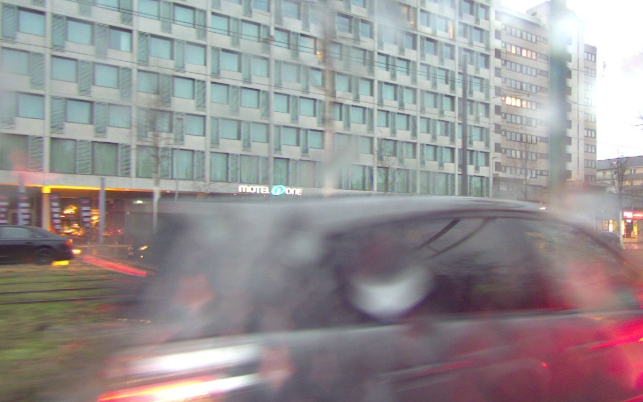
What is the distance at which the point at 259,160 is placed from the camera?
4046cm

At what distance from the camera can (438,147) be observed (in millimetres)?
51568

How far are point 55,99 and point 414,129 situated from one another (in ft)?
110

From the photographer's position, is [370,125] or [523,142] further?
[370,125]

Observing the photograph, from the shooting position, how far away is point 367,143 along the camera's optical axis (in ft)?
155

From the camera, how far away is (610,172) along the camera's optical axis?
32.1 metres

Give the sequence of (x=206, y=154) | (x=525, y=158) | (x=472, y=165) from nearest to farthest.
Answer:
(x=525, y=158) < (x=206, y=154) < (x=472, y=165)

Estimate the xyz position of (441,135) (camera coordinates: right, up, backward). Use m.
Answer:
(13.40, 7.00, -52.10)

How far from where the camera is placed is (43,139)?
31.8 m

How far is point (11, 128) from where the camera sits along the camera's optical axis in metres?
30.9

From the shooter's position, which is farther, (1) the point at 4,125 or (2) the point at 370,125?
(2) the point at 370,125

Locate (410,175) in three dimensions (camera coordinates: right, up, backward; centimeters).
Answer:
(944, 256, -4943)

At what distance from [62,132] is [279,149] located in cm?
1711

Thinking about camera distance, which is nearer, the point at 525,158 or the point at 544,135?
the point at 544,135

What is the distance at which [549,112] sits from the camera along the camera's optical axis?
891cm

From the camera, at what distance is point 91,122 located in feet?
110

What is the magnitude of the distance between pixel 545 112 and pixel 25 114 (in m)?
33.6

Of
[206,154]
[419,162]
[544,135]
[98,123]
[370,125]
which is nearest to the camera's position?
[544,135]

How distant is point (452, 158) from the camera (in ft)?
173

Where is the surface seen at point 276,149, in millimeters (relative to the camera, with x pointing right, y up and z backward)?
(-4008, 4392, -41115)

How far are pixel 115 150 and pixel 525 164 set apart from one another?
28304mm

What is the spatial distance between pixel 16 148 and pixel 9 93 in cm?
356

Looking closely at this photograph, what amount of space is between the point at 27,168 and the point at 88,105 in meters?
6.01
